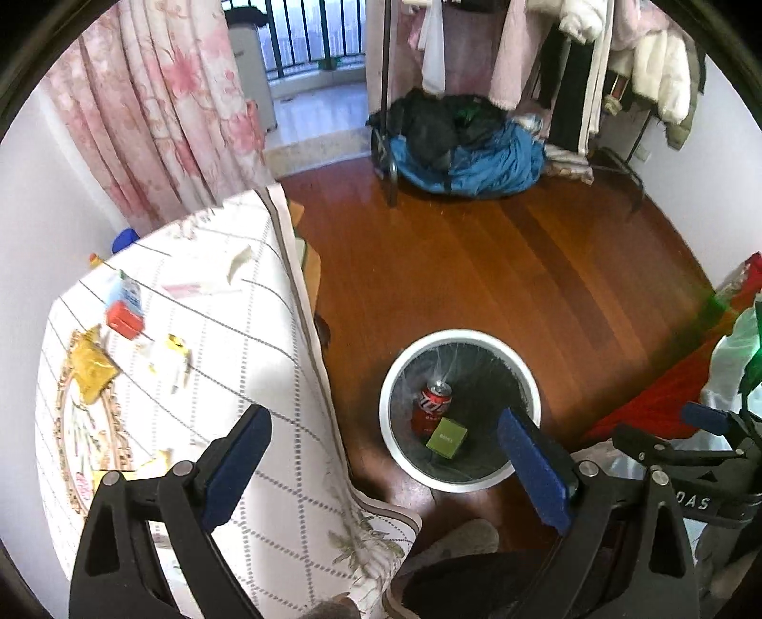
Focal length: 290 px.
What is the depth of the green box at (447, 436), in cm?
56.5
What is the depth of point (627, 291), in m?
0.82
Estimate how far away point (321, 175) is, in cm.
107.5
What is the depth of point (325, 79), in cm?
171.6
